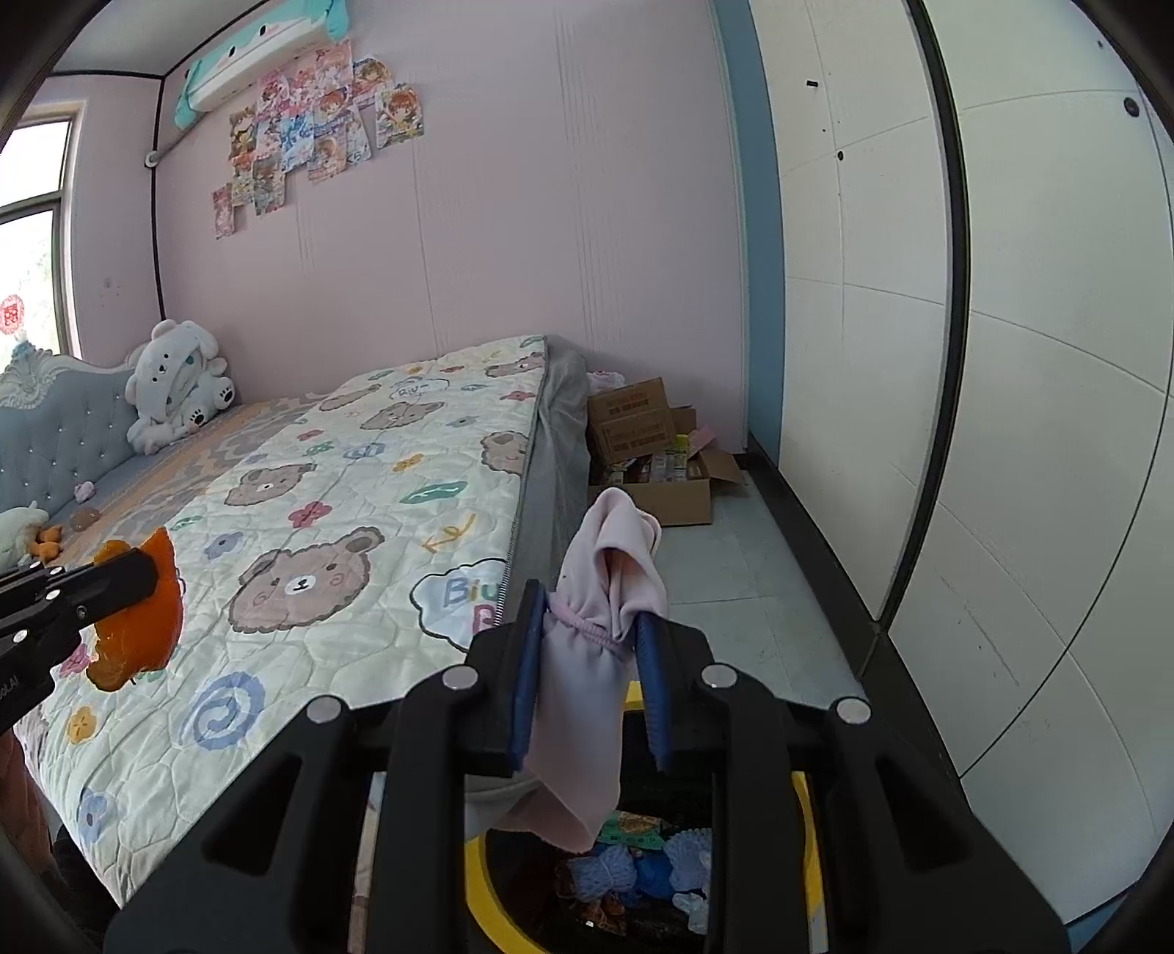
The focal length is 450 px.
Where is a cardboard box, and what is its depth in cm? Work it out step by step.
Location: (629, 422)
Opposite edges: (621, 388), (639, 456)
Size in the image = √((639 − 621)² + (456 − 388)²) = 70 px
Physical size ≈ 24.8 cm
Depth = focal length × physical size ÷ size in the image = 450 × 24.8 ÷ 70 = 159.4 cm
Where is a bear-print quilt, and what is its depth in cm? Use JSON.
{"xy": [344, 564], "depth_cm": 49.5}
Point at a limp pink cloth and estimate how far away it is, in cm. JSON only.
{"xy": [609, 577], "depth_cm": 11.5}
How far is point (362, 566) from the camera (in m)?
0.491
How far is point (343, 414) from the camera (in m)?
1.225
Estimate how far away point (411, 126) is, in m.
1.260
